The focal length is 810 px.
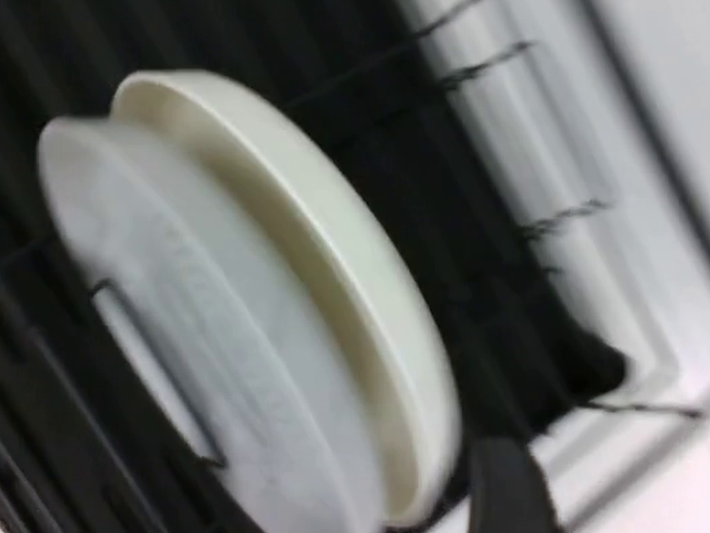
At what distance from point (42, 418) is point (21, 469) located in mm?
24

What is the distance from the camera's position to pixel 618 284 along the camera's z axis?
44.5 centimetres

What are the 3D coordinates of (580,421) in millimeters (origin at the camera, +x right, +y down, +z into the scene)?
(133, 91, 489)

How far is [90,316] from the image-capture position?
37.5 cm

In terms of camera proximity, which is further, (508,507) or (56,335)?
(56,335)

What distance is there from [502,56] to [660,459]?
0.268 m

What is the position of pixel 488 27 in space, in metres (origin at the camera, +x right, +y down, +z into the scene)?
(0.063, -0.114, 0.394)

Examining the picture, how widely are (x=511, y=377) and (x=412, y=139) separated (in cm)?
13.5

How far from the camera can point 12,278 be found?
36.3cm

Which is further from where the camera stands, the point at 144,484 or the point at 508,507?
the point at 144,484

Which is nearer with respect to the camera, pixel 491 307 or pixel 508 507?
pixel 508 507

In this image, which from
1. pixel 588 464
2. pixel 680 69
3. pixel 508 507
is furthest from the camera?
pixel 588 464

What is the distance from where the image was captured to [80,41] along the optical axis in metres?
0.371

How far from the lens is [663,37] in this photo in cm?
34.4

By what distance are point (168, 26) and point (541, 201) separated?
20.6cm

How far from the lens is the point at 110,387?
0.378 metres

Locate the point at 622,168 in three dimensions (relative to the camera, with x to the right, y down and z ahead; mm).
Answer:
(128, -47, 400)

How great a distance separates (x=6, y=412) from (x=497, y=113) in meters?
0.273

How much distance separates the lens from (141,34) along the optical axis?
36.4cm

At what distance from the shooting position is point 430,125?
0.403m

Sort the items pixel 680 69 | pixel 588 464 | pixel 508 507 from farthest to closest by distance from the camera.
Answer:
1. pixel 588 464
2. pixel 680 69
3. pixel 508 507

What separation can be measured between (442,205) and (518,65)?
7.5 cm

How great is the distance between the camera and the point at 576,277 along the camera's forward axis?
44.4 centimetres
